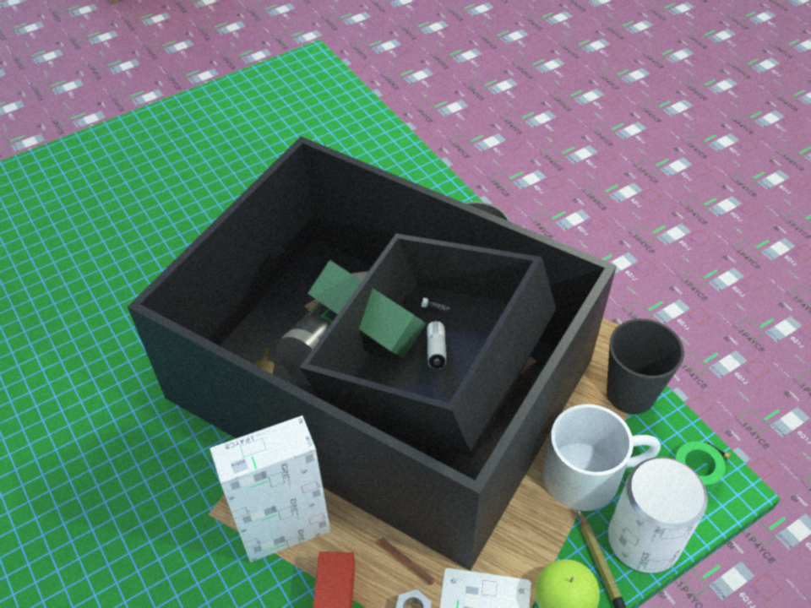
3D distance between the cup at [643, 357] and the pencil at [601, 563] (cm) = 24.5
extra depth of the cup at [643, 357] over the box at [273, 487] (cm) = 20.3
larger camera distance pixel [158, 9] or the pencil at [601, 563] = pixel [158, 9]
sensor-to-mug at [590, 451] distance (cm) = 96.3
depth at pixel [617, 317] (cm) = 216.4
